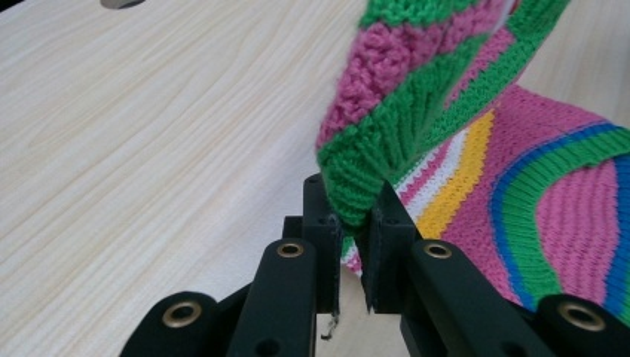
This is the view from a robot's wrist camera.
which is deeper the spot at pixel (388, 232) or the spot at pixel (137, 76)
The spot at pixel (137, 76)
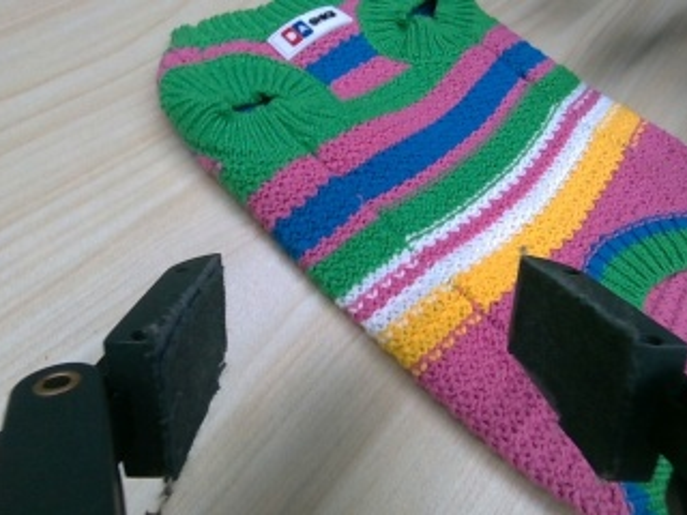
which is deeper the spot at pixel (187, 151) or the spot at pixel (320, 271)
The spot at pixel (187, 151)
